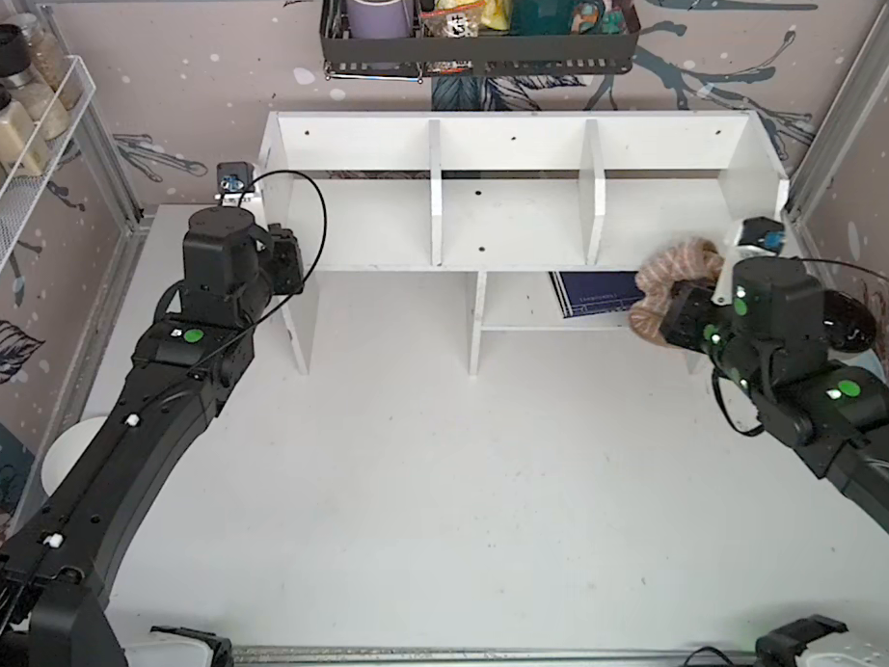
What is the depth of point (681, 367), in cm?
102.9
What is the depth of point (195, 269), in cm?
59.9
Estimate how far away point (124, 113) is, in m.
1.11
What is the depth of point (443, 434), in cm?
96.0
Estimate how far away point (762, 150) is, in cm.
79.8
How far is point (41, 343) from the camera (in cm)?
100.9
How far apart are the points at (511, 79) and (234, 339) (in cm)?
71.1
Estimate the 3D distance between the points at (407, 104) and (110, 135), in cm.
49.0
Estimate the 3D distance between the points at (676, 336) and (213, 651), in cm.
53.4
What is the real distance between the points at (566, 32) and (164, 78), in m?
0.62
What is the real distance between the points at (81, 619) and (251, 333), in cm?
26.4
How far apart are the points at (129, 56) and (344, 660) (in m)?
0.88
